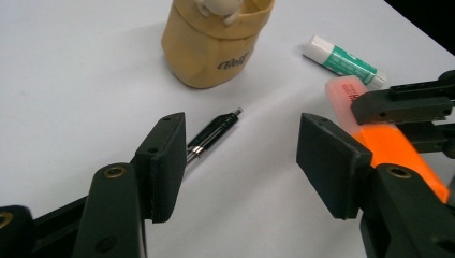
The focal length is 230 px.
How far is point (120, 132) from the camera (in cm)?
17.6
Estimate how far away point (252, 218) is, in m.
0.172
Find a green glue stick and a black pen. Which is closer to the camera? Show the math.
Green glue stick: at (321, 51), depth ≈ 26.3 cm
Black pen: at (221, 124), depth ≈ 19.4 cm
Depths: 19.4 < 26.3
Closer: black pen
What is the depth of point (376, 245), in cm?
6.5
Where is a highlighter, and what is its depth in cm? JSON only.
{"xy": [381, 137], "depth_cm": 10.0}
